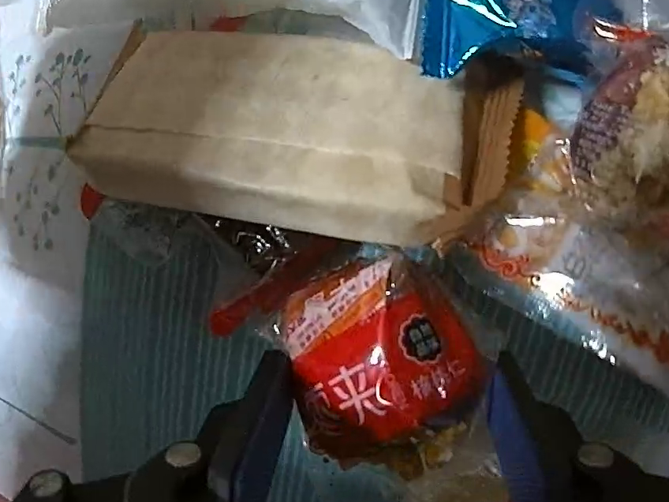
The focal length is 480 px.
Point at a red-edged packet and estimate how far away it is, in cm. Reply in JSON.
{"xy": [392, 375], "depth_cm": 9.9}
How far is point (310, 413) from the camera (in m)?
0.107
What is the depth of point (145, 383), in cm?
16.3
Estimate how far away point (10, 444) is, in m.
0.176
